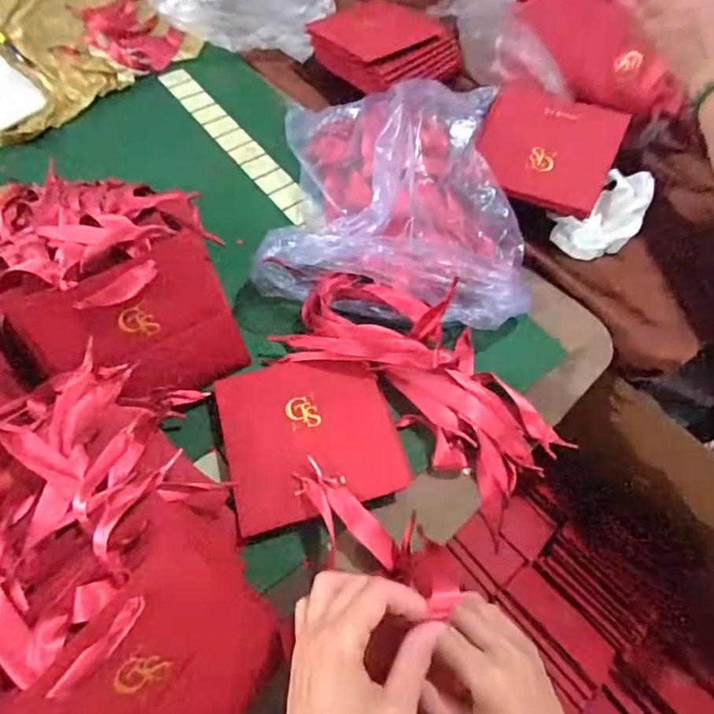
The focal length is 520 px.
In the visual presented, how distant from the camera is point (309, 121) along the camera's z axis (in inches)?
24.37

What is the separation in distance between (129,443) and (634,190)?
1.837 ft

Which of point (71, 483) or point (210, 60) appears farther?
point (210, 60)

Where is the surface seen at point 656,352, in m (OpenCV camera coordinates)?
(0.314, -0.005, 0.545)

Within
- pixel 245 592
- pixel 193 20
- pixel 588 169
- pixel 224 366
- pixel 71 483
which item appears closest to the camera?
pixel 71 483

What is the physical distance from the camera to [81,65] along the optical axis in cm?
67.6

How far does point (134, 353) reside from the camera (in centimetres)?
42.2

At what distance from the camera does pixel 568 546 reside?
0.659 m

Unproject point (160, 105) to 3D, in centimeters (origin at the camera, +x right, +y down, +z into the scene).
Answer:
(-25.3, -32.4, 67.0)

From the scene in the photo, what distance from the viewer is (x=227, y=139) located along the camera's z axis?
64.8 centimetres

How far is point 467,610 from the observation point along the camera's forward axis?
13.89 inches

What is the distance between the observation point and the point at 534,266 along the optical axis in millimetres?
559

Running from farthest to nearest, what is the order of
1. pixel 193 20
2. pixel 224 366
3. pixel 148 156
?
pixel 193 20
pixel 148 156
pixel 224 366

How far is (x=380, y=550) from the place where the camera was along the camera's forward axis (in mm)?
400

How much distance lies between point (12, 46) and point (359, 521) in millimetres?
780

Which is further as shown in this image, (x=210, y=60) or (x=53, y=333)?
(x=210, y=60)

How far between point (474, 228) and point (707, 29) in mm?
373

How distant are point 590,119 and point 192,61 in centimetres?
53.8

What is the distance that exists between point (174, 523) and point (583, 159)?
54.7cm

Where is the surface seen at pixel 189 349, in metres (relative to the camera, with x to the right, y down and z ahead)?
(-0.147, -0.007, 0.458)

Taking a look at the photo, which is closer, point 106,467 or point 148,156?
point 106,467

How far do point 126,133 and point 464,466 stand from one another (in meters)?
0.563

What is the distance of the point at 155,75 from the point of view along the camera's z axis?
27.35 inches
